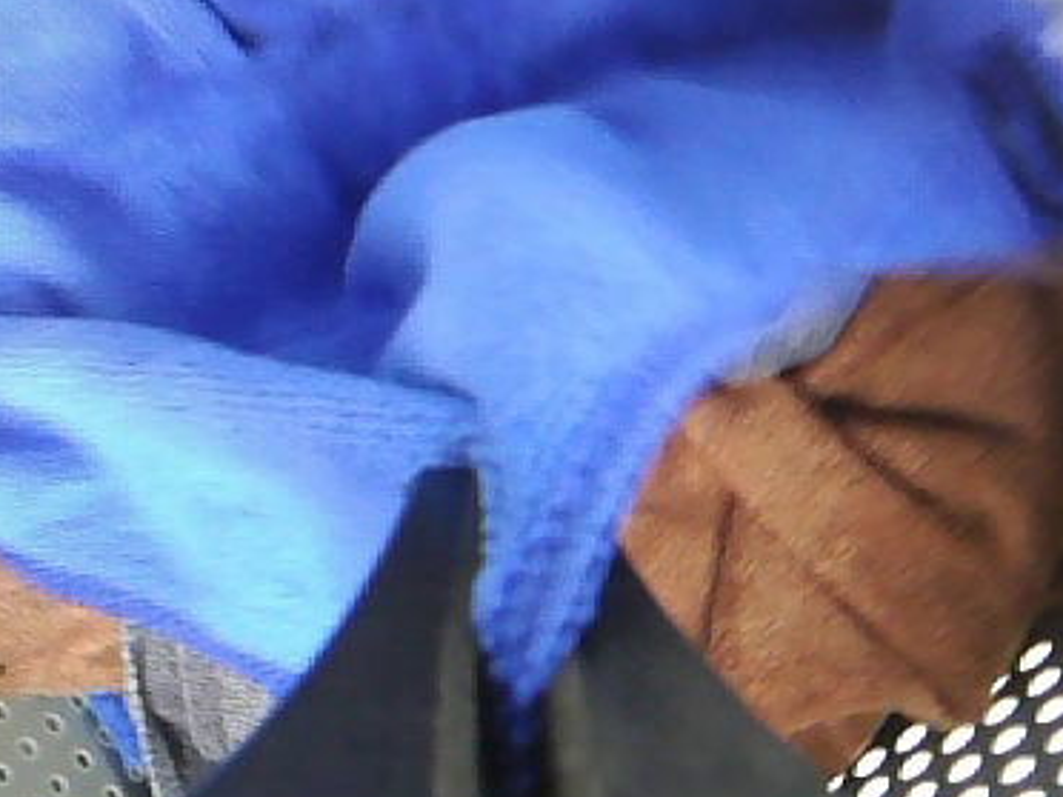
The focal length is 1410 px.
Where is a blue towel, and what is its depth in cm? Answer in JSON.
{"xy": [161, 161], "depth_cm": 25.1}
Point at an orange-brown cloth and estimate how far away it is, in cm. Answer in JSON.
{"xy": [27, 641], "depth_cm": 29.6}
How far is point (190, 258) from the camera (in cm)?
25.2
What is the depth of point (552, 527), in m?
0.101
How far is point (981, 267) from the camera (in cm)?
27.6
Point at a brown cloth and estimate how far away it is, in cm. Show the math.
Position in the image: (858, 521)
Edges: (831, 350), (1019, 640)
Apparent size = √((1019 - 831)² + (640 - 350)²) = 346 px
Real size ≈ 6.5 cm
Distance from the camera = focal length × real size / apparent size = 1410 × 6.5 / 346 = 26.5 cm
